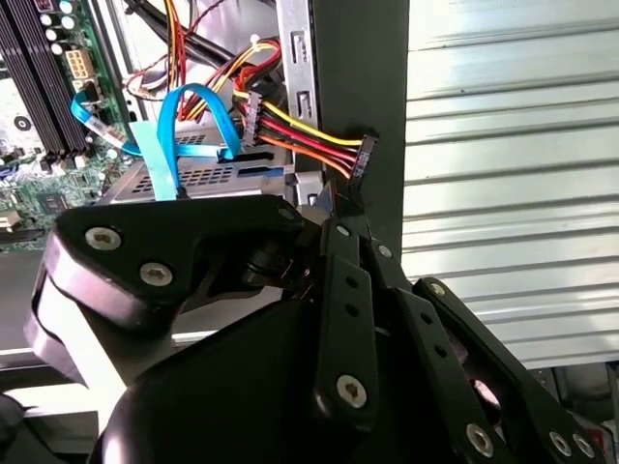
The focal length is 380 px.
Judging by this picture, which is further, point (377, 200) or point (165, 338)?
point (377, 200)

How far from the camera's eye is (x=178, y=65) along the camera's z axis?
0.773 ft

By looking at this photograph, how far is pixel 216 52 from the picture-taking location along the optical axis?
0.795 ft

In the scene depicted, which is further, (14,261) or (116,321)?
(14,261)

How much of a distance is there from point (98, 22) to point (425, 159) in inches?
11.31

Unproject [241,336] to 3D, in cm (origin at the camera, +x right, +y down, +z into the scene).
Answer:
(-1.3, 2.1, 7.5)

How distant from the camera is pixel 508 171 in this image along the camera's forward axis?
1.198ft

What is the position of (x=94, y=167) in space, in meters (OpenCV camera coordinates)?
(-0.183, -0.053, 0.325)

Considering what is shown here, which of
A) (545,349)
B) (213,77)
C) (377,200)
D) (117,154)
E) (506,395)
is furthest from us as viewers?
(545,349)

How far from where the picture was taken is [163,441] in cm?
5.3

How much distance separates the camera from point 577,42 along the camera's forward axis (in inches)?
12.04

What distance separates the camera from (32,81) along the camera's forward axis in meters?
0.283

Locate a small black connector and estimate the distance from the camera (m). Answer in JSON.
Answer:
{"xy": [362, 157], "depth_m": 0.151}

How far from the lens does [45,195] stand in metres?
0.336

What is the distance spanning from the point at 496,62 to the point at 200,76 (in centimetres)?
23.9

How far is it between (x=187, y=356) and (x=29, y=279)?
34.9cm

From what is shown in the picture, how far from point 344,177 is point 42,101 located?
0.865 feet

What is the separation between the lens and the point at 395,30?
0.141 meters
